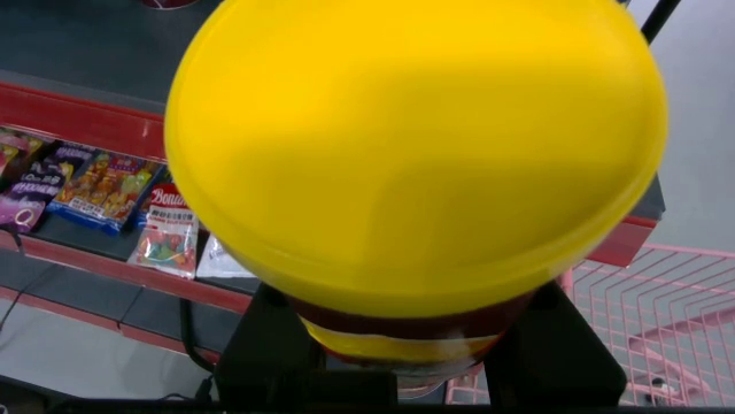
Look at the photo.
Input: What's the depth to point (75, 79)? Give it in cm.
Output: 30.7
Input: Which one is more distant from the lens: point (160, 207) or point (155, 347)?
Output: point (155, 347)
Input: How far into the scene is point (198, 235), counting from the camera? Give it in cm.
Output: 67.9
